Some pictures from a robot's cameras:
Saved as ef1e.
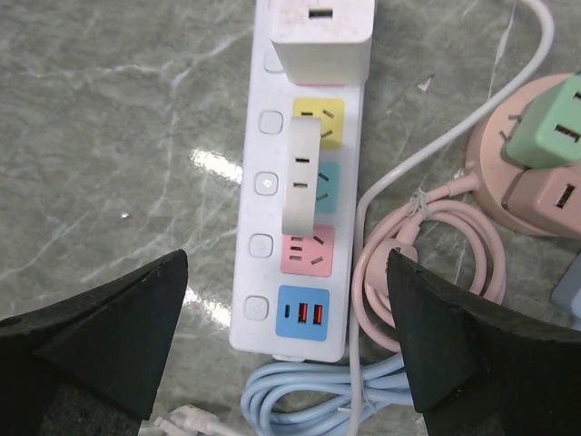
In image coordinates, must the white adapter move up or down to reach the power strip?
Down.
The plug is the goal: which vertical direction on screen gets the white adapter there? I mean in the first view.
Down.
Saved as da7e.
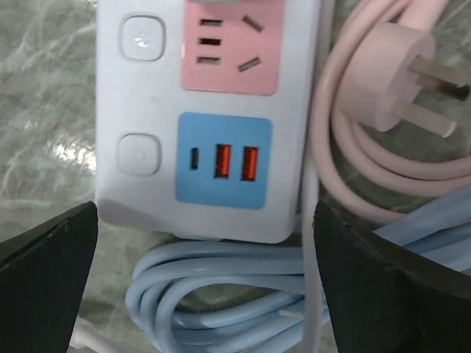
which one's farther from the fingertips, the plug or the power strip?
The plug.
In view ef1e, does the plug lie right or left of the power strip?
Right.
